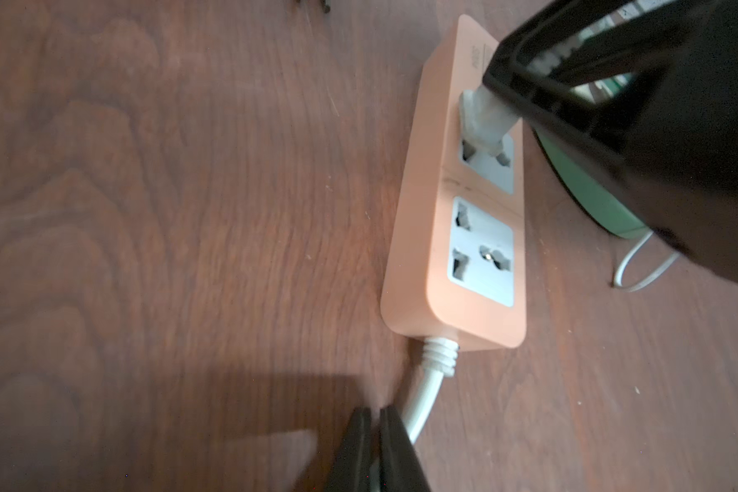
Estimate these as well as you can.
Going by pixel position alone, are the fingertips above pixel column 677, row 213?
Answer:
No.
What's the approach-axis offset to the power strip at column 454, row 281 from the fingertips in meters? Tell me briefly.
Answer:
About 0.015 m, forward only.
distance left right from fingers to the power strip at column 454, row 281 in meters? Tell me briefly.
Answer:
About 0.024 m right.
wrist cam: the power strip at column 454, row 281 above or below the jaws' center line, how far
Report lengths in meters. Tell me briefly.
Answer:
Just 0.039 m up.
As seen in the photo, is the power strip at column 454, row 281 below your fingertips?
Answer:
No.
